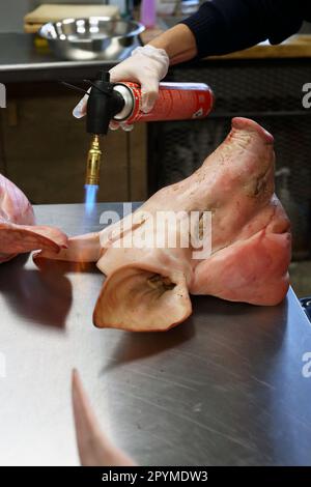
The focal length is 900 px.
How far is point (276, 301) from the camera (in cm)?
145.4
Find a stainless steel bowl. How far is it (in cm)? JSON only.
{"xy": [92, 38], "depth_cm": 245.3}
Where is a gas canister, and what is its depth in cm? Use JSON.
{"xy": [165, 103], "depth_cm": 158.6}
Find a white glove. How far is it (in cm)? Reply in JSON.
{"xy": [137, 73], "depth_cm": 162.1}
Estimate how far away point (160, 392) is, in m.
1.288
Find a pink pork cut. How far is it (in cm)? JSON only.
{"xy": [175, 269], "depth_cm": 141.8}
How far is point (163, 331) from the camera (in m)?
1.371
